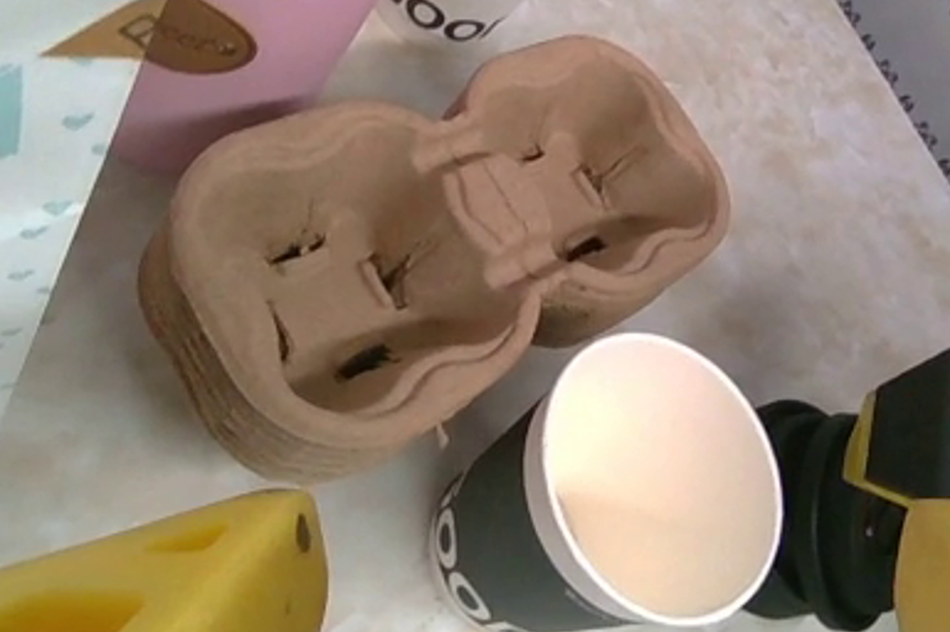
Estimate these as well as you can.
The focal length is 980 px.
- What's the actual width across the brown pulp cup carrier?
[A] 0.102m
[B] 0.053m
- [A]
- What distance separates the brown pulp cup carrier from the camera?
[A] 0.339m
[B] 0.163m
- [A]
